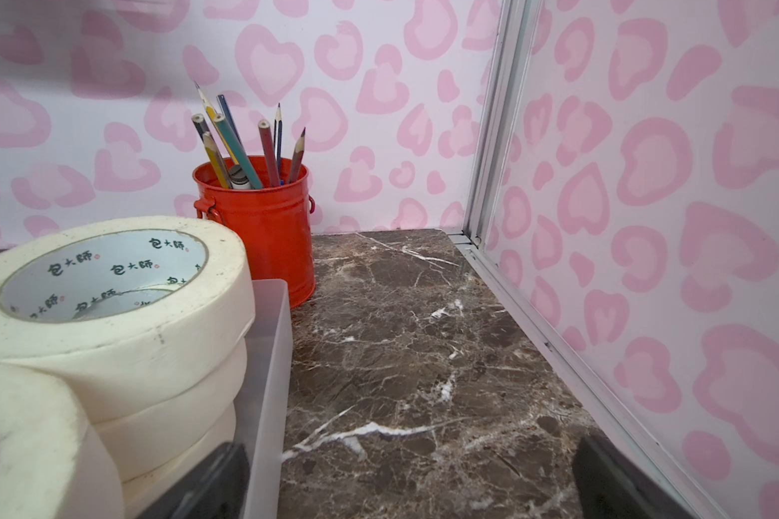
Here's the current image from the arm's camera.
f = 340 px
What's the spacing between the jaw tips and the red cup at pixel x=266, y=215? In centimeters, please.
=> 23.1 cm
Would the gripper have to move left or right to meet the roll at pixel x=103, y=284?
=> left
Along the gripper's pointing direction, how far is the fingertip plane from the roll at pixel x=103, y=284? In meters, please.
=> 0.110 m
